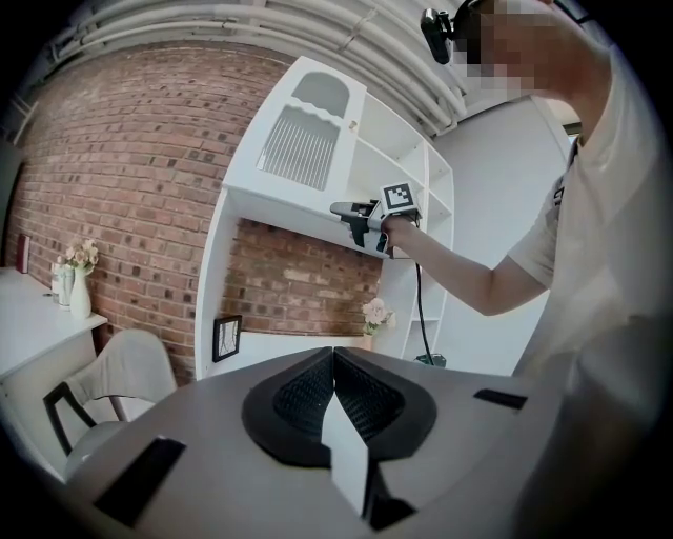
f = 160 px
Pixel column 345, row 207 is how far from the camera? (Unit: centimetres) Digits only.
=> 35.1
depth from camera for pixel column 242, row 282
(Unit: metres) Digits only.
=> 0.592
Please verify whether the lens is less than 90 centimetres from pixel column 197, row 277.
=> Yes.
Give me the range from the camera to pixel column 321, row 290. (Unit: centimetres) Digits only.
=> 75.1
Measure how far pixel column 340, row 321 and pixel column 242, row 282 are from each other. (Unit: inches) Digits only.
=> 20.0
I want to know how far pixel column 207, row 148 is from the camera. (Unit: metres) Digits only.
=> 0.476
